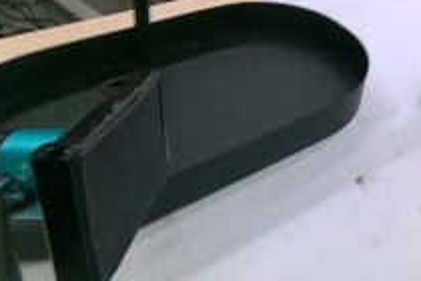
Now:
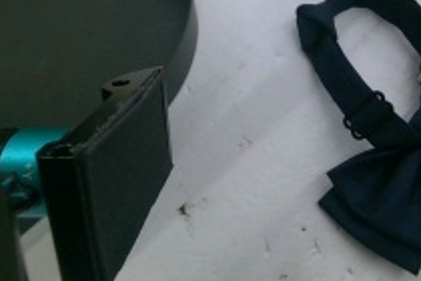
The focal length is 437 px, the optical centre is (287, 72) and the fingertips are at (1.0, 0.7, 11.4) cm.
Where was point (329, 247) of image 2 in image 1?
out of view
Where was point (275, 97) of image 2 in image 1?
[418, 132]
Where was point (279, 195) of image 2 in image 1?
out of view
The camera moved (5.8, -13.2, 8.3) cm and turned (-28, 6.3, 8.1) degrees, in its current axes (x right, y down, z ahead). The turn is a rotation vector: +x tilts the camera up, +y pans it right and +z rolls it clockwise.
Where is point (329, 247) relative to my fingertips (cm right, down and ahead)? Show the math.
Match in image 1: out of view, so can't triangulate
Estimated depth ≈ 18.4 cm
Right of the camera = (x − centre x) × depth ÷ focal length = (329 − 287) × 18.4 ÷ 437 = 1.8 cm
Down from the camera = (y − centre y) × depth ÷ focal length = (247 − 72) × 18.4 ÷ 437 = 7.4 cm
Offset = (right, down, depth) − fingertips = (1.8, 7.4, 18.4) − (1.0, 0.7, 11.4) = (0.8, 6.7, 7.0) cm
Would closing now pinch that exact spot? no
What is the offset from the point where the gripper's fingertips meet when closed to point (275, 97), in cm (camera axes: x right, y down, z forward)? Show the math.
Match in image 1: (418, 132)
Lens distortion: small
Without the rotation = (418, 132) rotated by (28, -6.3, -8.1) degrees = (365, -104)
Shift in y = -104 − 97 = -201 px
Pixels from centre = -104 − 72 = -176 px
Depth = (focal length × move down − pixels from centre × move ahead) ÷ shift = (437 × (-13.2) − (-176) × 8.3) ÷ (-201) = (-5768.4 − (-1460.8)) ÷ (-201) = -4307.6 ÷ (-201) = 21.4 cm
Right of the camera = (x − centre x) × depth ÷ focal length = (275 − 287) × 21.4 ÷ 437 = -0.6 cm
Down from the camera = (y − centre y) × depth ÷ focal length = (97 − 72) × 21.4 ÷ 437 = 1.2 cm
Offset = (right, down, depth) − fingertips = (-0.6, 1.2, 21.4) − (1.0, 0.7, 11.4) = (-1.6, 0.5, 10.0) cm
Would closing now pinch that exact spot? no
